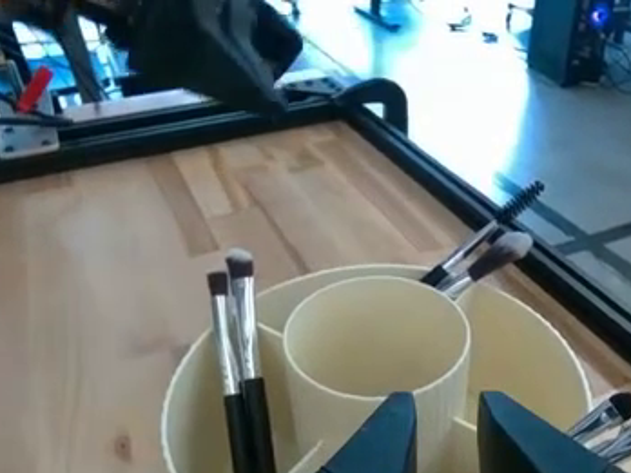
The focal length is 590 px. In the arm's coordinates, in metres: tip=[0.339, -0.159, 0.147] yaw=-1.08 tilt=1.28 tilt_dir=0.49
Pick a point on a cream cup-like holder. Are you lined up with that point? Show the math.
Cream cup-like holder: pixel (370, 345)
Going straight down, the gripper lands: below the image
Gap right in the image ≈ -0.024 m
Gap up in the image ≈ 0.098 m
Image right, in the arm's axes = (cos(yaw), sin(yaw)) = (cos(-1.08), sin(-1.08)) = (0.471, -0.882)
Image up, in the arm's axes = (-sin(yaw), cos(yaw)) = (0.882, 0.471)
Move = gap right * image right + gap up * image up = -0.024 * (0.471, -0.882) + 0.098 * (0.882, 0.471) = (0.075, 0.067) m
Goal = tip + move = (0.339, -0.159) + (0.075, 0.067) = (0.414, -0.092) m
Distance to move = sqrt(0.075^2 + 0.067^2) = 0.101 m
Lined up (within 0.02 m)? 0.101 >= 0.02, so no
